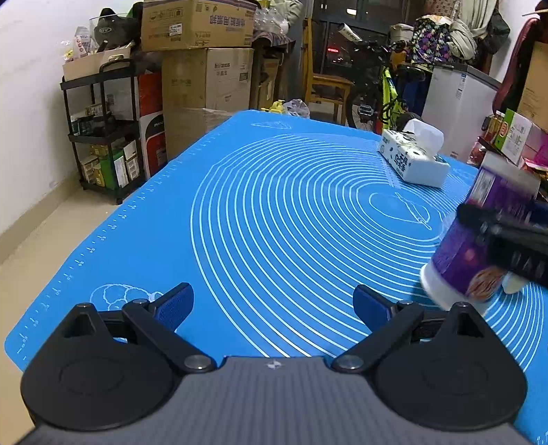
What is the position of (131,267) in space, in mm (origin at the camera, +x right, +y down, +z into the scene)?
(-127, 40, 203)

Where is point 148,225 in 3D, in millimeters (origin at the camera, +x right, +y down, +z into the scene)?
(-131, 3, 249)

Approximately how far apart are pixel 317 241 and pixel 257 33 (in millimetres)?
1210

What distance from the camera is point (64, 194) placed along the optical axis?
0.950 metres

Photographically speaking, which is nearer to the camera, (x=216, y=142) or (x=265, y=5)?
(x=216, y=142)

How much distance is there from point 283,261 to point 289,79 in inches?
82.87

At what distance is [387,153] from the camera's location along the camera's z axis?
1.460ft

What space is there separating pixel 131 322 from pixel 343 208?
0.276 meters

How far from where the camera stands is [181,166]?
13.94 inches

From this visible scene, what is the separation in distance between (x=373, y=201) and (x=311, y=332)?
8.55 inches

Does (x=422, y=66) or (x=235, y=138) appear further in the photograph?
(x=422, y=66)

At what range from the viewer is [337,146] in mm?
481

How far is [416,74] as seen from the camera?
0.809 metres

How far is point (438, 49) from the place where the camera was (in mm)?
1370

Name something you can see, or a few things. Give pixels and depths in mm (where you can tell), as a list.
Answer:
- black shelf cart (104, 130): 779 mm
- cup (479, 241)
- mat (274, 206): 299 mm
- white tissue box (413, 154): 371 mm

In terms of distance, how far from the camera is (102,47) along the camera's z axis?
1.919 ft

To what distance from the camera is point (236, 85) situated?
104.2cm

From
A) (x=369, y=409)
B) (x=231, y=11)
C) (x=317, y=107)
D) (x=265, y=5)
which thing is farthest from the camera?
(x=317, y=107)
